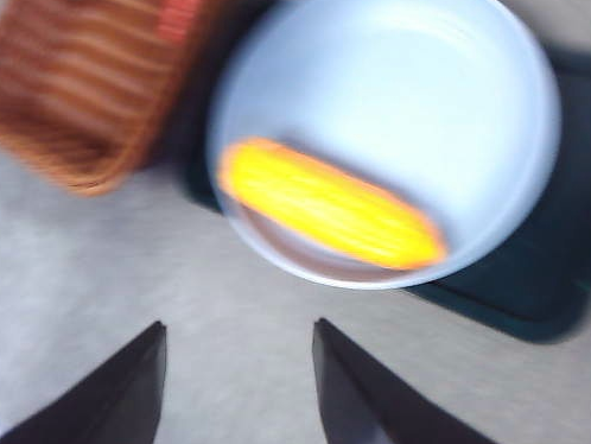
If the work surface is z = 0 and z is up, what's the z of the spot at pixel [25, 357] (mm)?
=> 0
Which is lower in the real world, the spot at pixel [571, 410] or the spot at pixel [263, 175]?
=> spot at pixel [571, 410]
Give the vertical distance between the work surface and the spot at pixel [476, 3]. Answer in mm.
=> 25
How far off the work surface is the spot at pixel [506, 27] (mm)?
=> 26
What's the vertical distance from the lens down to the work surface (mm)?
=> 333
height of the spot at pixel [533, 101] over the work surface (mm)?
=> 28
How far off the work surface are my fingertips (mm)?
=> 216
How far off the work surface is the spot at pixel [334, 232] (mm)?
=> 40
